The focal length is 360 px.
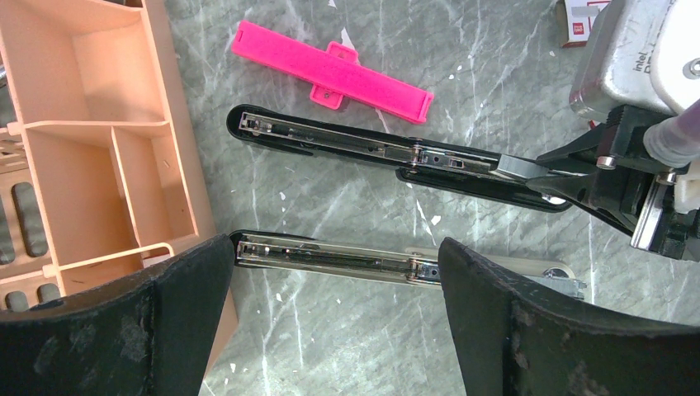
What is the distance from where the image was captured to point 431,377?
30.0 centimetres

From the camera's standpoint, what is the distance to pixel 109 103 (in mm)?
253

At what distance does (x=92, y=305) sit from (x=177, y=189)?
0.211m

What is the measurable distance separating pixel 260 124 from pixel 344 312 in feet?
0.538

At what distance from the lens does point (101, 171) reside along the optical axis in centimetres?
25.1

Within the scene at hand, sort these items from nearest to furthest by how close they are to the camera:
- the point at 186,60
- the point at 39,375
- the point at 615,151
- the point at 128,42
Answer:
the point at 39,375 → the point at 615,151 → the point at 128,42 → the point at 186,60

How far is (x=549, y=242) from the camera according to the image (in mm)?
308

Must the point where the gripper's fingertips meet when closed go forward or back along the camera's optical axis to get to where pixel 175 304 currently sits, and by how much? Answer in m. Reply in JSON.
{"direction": "back", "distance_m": 0.051}

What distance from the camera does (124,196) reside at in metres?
0.268

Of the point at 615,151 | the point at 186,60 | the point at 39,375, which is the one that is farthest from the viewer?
the point at 186,60

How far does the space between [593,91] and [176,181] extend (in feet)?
0.858

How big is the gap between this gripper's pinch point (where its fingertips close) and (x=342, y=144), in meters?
0.136

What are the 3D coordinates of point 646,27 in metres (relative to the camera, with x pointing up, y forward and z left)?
(0.050, 0.102, -0.086)

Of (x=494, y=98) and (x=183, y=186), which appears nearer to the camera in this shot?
(x=183, y=186)

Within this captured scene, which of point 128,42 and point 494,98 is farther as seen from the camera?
point 494,98

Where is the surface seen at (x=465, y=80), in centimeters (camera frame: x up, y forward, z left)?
(10.2, 30.2, -9.9)

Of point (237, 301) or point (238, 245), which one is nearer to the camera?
point (238, 245)

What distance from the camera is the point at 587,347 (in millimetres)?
56

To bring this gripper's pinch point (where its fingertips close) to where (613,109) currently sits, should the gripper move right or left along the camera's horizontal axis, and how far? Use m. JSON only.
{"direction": "right", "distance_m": 0.090}

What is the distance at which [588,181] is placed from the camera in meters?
0.188

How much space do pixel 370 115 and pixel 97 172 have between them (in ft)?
0.674

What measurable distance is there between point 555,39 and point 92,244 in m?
0.390

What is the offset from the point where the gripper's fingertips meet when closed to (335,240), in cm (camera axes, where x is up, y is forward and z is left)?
(-1.6, 14.4, 0.5)

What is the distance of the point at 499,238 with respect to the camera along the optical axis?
30.4 cm

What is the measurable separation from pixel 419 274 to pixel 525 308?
199 mm

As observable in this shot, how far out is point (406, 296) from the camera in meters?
0.298

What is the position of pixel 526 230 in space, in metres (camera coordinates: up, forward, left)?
(-0.026, 0.306, -0.153)
